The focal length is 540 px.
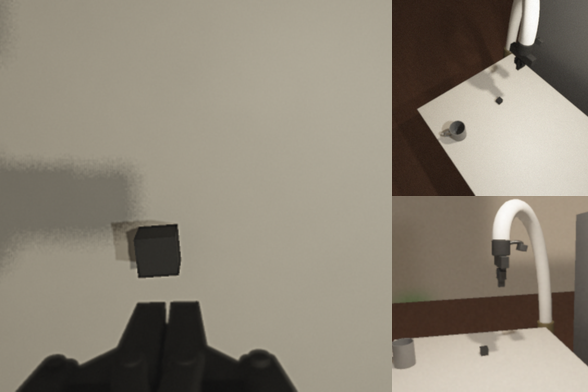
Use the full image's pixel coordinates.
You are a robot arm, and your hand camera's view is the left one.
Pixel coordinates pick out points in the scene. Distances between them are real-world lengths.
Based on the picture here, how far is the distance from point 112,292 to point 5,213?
0.11 meters

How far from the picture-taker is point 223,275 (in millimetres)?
440

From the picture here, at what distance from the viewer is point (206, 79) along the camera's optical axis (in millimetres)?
399

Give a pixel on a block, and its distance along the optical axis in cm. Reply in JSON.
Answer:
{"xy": [157, 251], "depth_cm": 40.3}

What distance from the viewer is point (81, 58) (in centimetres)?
39.8

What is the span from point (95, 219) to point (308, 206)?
0.17 m

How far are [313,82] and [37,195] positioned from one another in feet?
0.75

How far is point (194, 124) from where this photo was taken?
1.340 ft

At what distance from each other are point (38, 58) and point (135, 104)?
0.08 m

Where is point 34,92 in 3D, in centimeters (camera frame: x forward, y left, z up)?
(40.5, 12.1, 7.8)

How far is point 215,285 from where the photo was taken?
443 millimetres

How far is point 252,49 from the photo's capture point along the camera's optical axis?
0.39m

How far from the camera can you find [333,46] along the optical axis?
39.0 centimetres

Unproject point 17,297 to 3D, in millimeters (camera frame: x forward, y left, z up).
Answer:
(450, 148, -85)

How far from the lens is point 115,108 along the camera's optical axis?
407 millimetres
